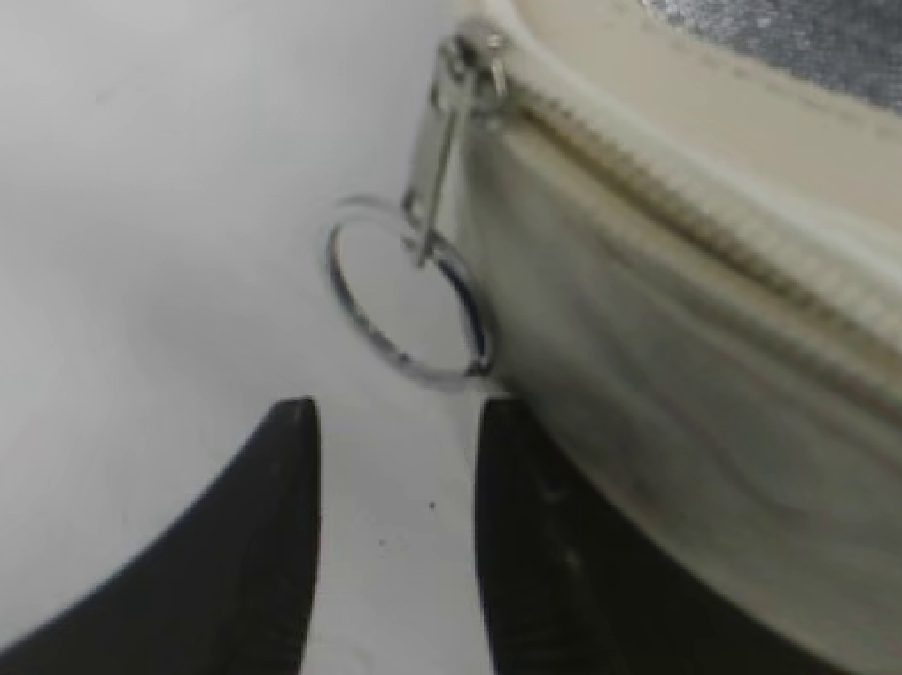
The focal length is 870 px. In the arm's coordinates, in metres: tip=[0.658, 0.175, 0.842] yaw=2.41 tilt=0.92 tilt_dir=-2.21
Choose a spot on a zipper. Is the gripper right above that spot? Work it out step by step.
Zipper: at (663, 197)
Where the gripper would land: (437, 588)
Offset right in the picture: about 0.030 m
Offset up in the picture: about 0.013 m
Picture right, in the arm's axes = (cos(yaw), sin(yaw)) = (cos(2.41), sin(2.41)) = (-0.744, 0.668)
Picture up, in the arm's axes = (-sin(yaw), cos(yaw)) = (-0.668, -0.744)
Move = offset right * picture right + offset up * picture up = 0.030 * (-0.744, 0.668) + 0.013 * (-0.668, -0.744) = (-0.031, 0.010) m
New position = tip + move = (0.658, 0.175) + (-0.031, 0.010) = (0.627, 0.185) m
Length of the move = sqrt((-0.031)^2 + 0.010^2) = 0.033 m
Lined up (within 0.02 m)? 0.033 >= 0.02, so no
